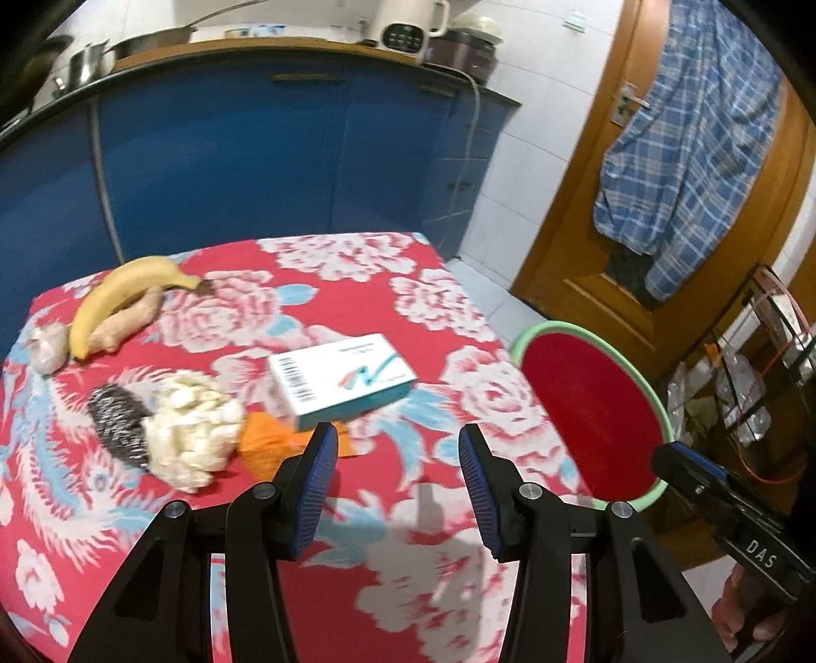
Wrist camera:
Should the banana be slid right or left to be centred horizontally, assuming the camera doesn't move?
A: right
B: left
A: right
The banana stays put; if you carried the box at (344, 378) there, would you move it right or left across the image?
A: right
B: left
B: left
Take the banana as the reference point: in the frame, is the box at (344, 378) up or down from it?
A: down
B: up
A: down
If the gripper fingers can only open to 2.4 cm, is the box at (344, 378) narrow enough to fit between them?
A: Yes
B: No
B: No
